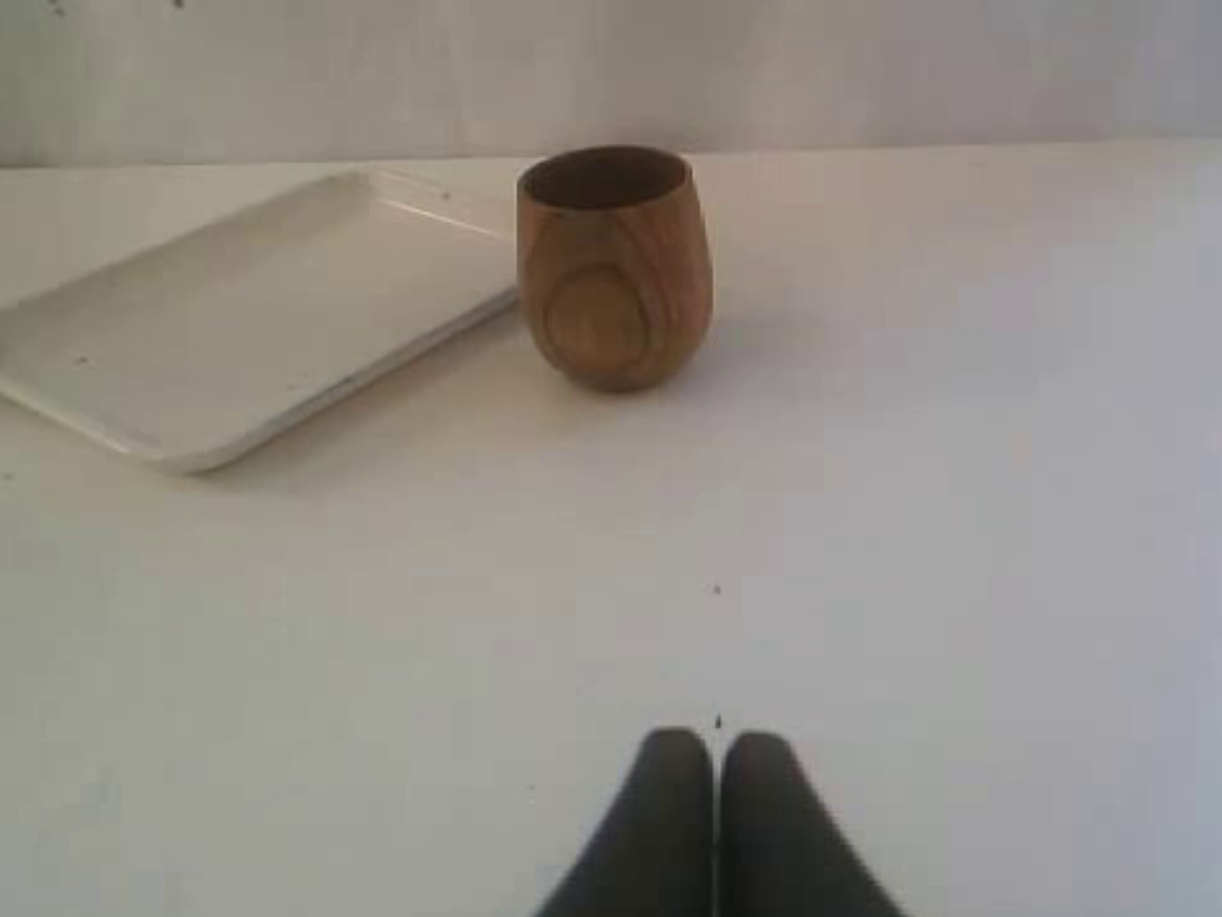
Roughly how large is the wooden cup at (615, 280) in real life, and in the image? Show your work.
True size ≈ 9.0 cm
Endpoints: (611, 148), (619, 391)
Size in the image = sqrt((619 - 611)^2 + (391 - 148)^2) = 243 px
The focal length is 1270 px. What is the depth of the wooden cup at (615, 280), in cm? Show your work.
Distance = focal length * true size / size in the image = 1270 * 9.0 / 243 = 47.0 cm
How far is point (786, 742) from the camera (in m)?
0.33
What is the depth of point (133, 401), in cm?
49.3
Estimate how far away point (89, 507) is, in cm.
43.8
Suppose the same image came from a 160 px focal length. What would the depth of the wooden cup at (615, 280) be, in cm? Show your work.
Distance = focal length * true size / size in the image = 160 * 9.0 / 243 = 5.9 cm
